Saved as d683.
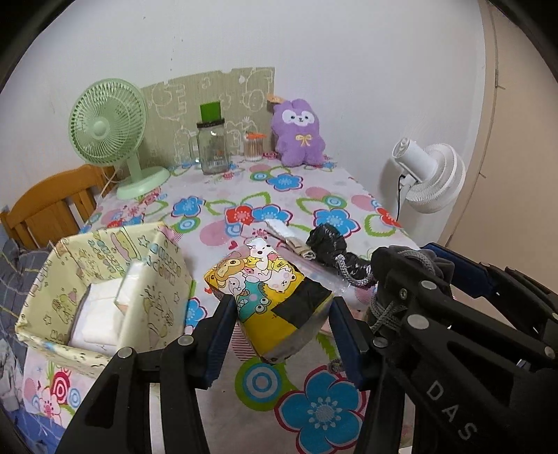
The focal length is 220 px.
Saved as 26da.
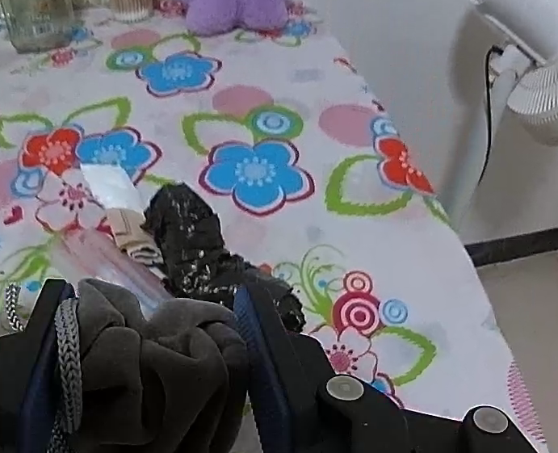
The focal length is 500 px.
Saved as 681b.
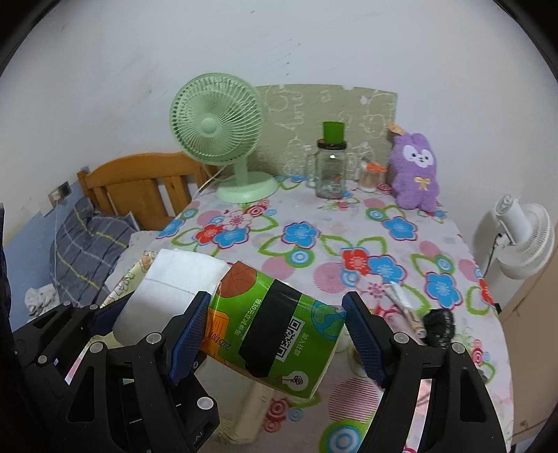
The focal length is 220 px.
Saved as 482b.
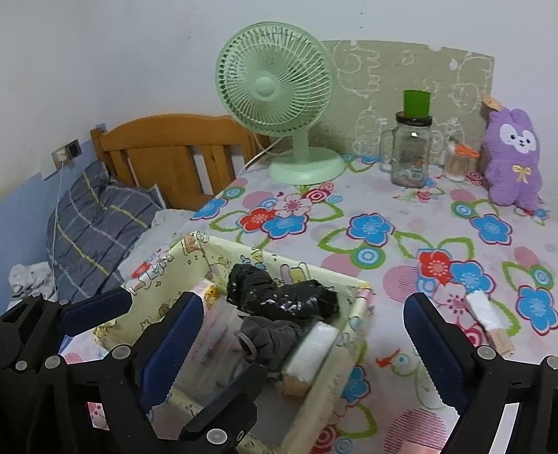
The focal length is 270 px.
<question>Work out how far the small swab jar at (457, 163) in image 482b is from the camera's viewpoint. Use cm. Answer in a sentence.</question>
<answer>The camera is 46.9 centimeters from the small swab jar at (457, 163) in image 482b.</answer>
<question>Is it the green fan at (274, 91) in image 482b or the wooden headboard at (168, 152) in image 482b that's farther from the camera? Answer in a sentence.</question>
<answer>The wooden headboard is deeper.</answer>
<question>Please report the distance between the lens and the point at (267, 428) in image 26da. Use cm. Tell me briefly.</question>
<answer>8.7 centimeters from the camera.</answer>
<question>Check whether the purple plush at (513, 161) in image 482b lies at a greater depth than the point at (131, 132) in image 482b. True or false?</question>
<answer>False.</answer>
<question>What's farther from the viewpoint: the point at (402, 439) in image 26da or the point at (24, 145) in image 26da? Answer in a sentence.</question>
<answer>The point at (24, 145) in image 26da sits farther back.</answer>
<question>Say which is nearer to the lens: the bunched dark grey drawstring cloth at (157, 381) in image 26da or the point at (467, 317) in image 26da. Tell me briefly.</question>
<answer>The bunched dark grey drawstring cloth at (157, 381) in image 26da.</answer>
